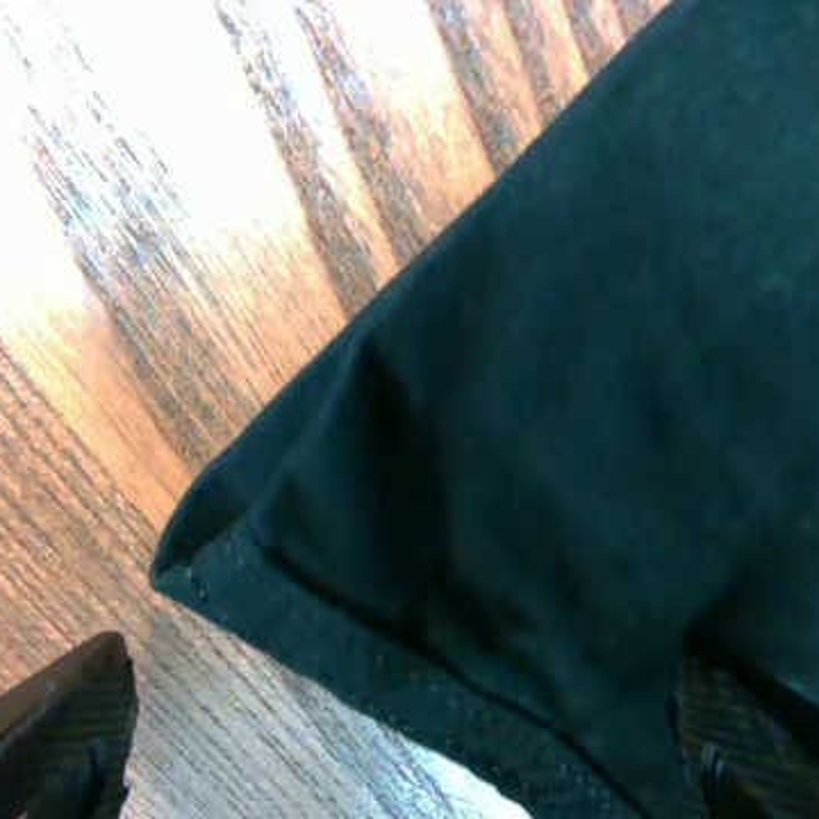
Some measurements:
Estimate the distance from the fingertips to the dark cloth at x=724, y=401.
about 5.2cm
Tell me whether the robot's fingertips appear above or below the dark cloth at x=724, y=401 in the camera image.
below
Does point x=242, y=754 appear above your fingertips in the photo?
no
